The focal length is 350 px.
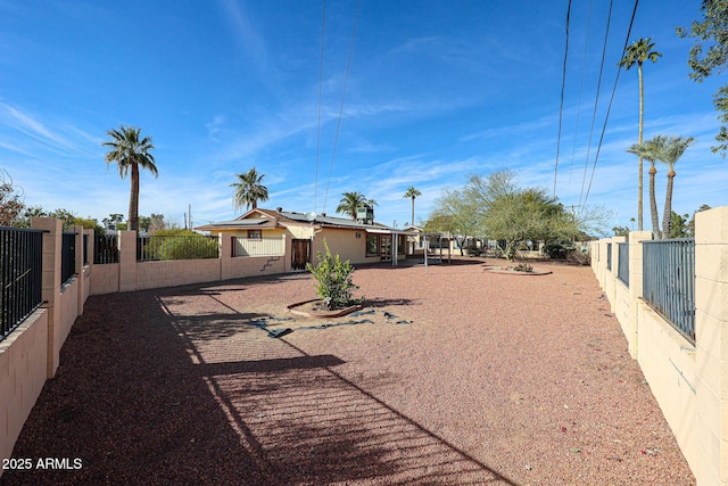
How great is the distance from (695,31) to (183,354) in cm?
1708

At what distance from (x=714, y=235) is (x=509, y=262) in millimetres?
24518

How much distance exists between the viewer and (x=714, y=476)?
85.1 inches

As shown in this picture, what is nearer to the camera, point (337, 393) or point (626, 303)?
point (337, 393)

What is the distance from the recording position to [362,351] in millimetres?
5629

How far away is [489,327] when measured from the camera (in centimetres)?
716

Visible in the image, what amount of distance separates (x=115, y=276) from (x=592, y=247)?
78.6ft

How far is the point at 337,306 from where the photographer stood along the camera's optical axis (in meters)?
8.83

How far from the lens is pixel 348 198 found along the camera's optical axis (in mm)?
45000

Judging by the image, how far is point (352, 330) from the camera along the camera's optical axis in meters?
6.88

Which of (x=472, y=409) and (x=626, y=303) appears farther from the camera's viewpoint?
(x=626, y=303)

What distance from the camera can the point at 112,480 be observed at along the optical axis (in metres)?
2.53

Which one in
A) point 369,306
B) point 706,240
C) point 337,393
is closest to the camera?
point 706,240

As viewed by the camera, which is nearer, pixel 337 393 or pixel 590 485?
pixel 590 485

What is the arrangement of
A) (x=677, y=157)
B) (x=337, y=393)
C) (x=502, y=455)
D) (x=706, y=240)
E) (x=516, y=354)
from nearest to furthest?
(x=706, y=240), (x=502, y=455), (x=337, y=393), (x=516, y=354), (x=677, y=157)

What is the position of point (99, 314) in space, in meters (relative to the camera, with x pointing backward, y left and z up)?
(-7.86, 5.96, -1.62)

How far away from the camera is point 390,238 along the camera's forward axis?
3002 cm

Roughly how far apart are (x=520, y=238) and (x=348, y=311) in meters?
19.4

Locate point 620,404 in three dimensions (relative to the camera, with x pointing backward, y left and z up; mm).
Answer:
(-3779, -2780, -1751)

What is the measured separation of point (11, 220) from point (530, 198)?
1198 inches

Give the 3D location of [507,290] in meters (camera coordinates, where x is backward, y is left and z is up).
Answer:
(-12.36, -5.10, -1.69)

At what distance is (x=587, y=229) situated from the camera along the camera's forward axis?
2488 cm

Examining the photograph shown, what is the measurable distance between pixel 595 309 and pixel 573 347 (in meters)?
3.95
